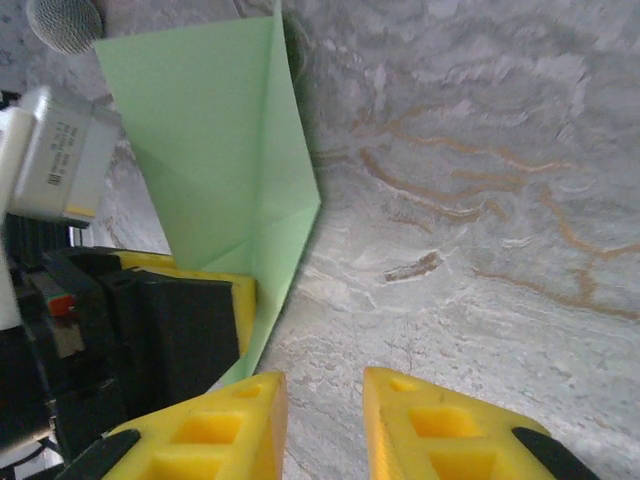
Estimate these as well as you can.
<question>Lateral offset, tool tip to the paper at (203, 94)? A rough figure will do.</question>
<answer>Left by 0.05 m.</answer>
